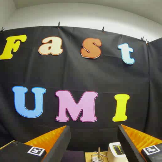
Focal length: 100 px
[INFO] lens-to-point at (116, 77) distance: 0.93 metres
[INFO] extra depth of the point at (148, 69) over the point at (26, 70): 0.14 metres
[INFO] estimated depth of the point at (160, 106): 0.78 metres
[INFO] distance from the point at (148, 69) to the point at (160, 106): 0.51 metres
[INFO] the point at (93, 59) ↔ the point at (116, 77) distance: 0.29 metres
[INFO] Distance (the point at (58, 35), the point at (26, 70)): 0.53 metres
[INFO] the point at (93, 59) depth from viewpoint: 0.94 metres
